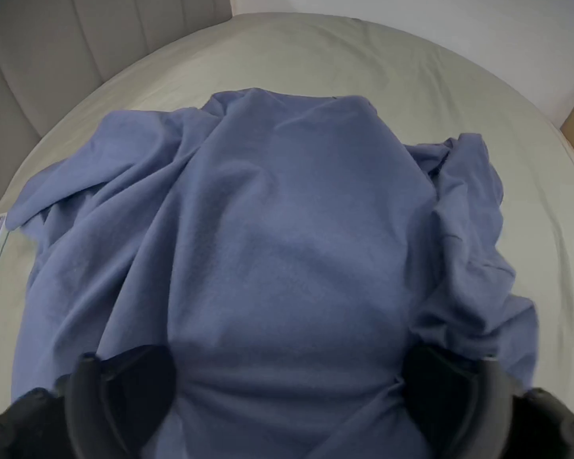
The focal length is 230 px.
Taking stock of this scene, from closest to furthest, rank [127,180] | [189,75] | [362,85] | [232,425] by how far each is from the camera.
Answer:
1. [232,425]
2. [127,180]
3. [362,85]
4. [189,75]

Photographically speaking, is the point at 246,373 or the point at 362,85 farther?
the point at 362,85

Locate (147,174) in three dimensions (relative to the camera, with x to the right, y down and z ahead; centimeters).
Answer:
(-7.6, -3.2, 10.7)

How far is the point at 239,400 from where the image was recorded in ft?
0.221

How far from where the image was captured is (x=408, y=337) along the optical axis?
0.246 ft

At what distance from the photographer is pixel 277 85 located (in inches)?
7.20

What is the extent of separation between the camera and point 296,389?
0.224ft

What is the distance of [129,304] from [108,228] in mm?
39

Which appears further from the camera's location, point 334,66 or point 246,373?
point 334,66

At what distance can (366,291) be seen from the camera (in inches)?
3.11

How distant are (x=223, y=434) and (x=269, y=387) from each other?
2.9cm

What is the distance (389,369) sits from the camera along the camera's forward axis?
0.074 meters

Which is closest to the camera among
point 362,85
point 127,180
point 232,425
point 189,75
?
point 232,425

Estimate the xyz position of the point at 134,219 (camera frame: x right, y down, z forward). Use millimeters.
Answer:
(-72, -6, 92)

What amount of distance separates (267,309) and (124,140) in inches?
5.41

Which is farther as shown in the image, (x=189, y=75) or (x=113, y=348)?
(x=189, y=75)

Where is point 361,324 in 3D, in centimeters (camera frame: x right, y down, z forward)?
(2.8, 3.6, 7.7)

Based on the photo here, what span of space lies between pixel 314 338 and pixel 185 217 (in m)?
0.072

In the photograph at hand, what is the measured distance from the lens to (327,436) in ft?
0.195

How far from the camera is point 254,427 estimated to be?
0.205ft

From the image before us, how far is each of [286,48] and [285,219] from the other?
300 mm

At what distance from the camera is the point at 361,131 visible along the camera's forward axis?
112mm

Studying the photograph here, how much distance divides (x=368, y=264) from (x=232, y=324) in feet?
0.183
